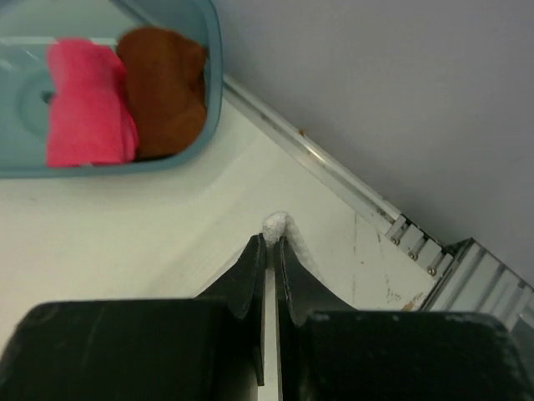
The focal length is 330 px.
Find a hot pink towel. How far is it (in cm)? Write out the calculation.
Location: (92, 127)
Endpoints: (51, 102), (124, 102)
Apparent size = 124 - 51 = 73 px
Actual size ≈ 7.3 cm
Distance = focal length × actual size / apparent size = 330 × 7.3 / 73 = 33.0 cm
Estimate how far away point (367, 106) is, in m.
0.365
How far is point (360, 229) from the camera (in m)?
0.413
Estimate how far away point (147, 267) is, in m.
0.378
